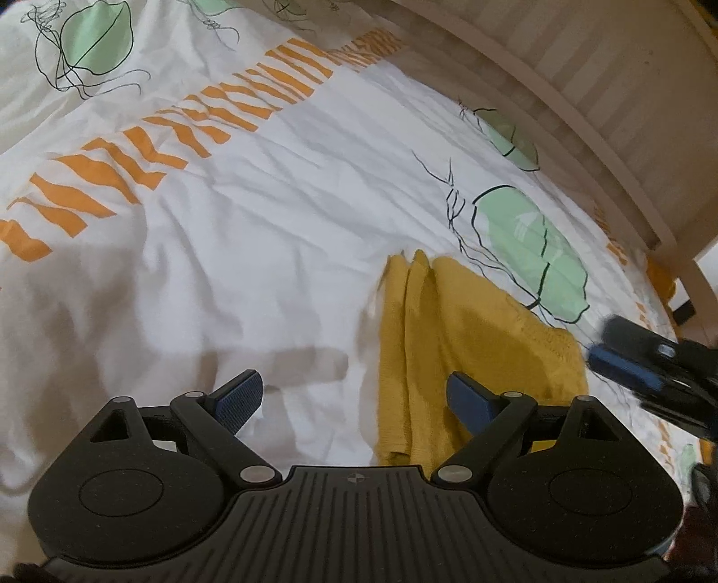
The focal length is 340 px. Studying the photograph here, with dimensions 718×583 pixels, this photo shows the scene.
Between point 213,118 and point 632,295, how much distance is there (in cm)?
84.7

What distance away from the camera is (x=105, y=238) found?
0.141 meters

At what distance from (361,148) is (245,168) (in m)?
0.167

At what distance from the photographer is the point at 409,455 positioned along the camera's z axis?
0.174 meters

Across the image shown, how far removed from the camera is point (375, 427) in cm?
18.4

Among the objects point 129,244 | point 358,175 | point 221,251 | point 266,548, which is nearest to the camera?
point 266,548

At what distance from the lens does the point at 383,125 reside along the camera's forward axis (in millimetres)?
420

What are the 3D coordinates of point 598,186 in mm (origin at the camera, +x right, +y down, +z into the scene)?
(898, -419, 937)

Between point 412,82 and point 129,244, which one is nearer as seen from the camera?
point 129,244

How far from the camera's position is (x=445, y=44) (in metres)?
0.833

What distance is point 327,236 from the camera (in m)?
0.241

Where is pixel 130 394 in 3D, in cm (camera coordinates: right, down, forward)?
(-10.0, 4.2, 12.1)

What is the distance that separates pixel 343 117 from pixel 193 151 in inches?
8.94

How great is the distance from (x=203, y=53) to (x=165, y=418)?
1.485 ft

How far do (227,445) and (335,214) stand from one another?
0.221 m

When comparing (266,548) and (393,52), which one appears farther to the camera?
(393,52)

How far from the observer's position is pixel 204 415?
86 millimetres

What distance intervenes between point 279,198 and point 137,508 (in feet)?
0.757

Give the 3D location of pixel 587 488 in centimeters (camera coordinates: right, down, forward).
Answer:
(4.5, 3.7, 4.5)

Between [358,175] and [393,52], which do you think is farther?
[393,52]

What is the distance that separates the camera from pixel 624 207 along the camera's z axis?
96.0cm

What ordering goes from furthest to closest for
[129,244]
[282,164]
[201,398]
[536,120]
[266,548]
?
[536,120] > [282,164] > [129,244] > [201,398] > [266,548]

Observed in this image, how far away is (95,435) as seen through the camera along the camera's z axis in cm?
6.2
